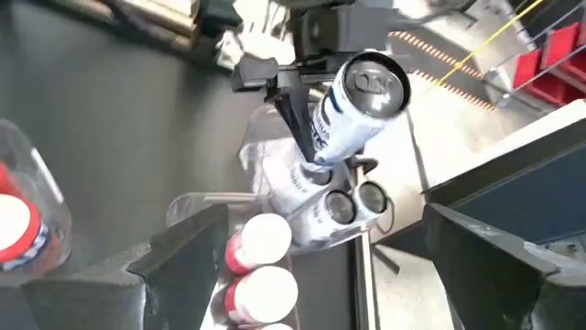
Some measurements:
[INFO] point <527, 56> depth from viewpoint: 330.8 centimeters
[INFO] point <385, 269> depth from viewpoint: 161.8 centimeters
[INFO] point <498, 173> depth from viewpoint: 128.1 centimeters
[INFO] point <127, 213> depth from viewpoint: 43.6 centimeters
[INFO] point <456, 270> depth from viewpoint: 8.5 centimeters
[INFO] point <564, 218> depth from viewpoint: 121.0 centimeters
